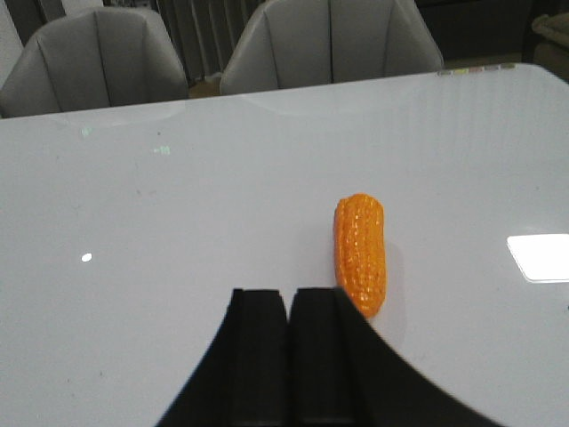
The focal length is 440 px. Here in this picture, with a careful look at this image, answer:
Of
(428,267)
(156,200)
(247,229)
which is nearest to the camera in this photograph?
(428,267)

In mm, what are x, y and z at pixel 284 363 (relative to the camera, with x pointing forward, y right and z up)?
(88, 1, -32)

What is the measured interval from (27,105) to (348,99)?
85.9 cm

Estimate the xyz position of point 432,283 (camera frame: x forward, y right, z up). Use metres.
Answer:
(0.358, 0.123, -0.065)

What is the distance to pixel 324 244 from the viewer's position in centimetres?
42.2

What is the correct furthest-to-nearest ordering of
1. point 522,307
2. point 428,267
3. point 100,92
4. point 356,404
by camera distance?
point 100,92
point 428,267
point 522,307
point 356,404

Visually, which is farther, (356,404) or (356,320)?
(356,320)

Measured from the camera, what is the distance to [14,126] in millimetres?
904

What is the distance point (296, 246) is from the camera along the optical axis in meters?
0.423

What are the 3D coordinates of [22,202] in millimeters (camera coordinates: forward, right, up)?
(589, -345, 1)

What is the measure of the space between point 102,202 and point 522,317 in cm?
47.4

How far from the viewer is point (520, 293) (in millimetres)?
337

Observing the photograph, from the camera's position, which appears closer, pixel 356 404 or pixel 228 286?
pixel 356 404

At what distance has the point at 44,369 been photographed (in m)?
0.331

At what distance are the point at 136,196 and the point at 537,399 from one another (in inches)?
18.42

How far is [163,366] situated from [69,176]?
1.389ft

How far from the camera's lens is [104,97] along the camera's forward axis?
122.9 centimetres

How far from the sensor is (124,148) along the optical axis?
717 millimetres

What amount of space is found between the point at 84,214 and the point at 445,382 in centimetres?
44.0

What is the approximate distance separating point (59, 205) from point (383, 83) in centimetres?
59.6

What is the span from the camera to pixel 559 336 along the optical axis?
0.298 meters

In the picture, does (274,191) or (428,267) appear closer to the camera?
(428,267)

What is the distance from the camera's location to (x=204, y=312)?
1.187ft
